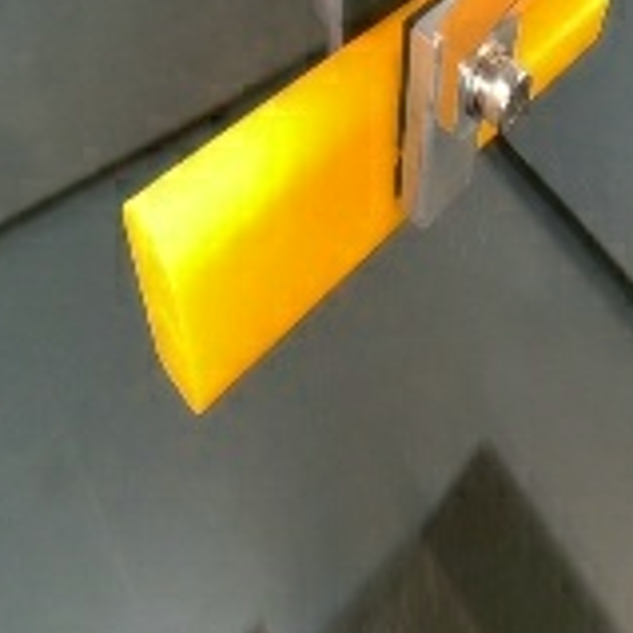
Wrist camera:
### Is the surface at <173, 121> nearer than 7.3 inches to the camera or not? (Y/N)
N.

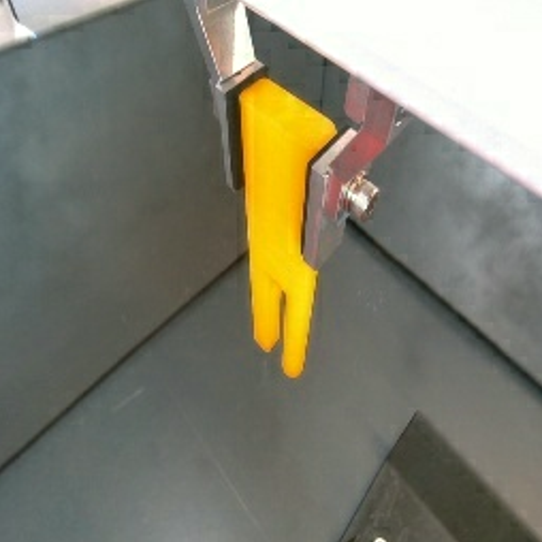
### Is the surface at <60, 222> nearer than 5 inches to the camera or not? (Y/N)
N.

